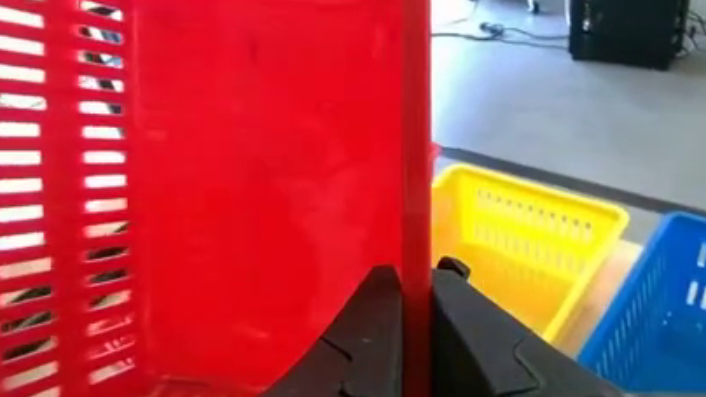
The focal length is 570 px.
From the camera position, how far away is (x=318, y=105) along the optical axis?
0.583 ft

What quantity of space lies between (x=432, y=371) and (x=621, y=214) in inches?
9.98

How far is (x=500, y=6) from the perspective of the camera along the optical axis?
133.00 inches

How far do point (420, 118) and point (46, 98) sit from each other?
0.13 m

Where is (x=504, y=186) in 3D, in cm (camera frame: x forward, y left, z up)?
(35.2, -9.4, 0.8)

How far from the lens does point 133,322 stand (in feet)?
0.64

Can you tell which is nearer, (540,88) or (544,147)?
(544,147)

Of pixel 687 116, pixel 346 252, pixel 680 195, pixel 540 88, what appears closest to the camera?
pixel 346 252

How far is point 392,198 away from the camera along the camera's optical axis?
0.559 feet

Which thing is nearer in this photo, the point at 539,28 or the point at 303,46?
the point at 303,46

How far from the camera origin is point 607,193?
1867 mm

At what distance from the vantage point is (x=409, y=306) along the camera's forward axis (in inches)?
3.61

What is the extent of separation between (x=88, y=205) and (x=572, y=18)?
287.3 centimetres

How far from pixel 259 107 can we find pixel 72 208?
6.6 cm

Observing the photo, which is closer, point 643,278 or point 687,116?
point 643,278

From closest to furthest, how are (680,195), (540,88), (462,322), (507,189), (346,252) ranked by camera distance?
(462,322)
(346,252)
(507,189)
(680,195)
(540,88)

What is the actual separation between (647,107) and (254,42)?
241.5cm

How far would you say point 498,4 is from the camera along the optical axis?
11.182 feet

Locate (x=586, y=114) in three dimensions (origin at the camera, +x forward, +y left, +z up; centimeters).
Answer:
(228.5, -94.5, 34.0)

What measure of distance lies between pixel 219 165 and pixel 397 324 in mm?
123

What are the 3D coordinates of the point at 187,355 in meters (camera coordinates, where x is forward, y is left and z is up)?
(0.193, 0.056, -0.054)

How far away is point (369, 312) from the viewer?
8.3 cm

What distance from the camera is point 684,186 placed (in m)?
1.84
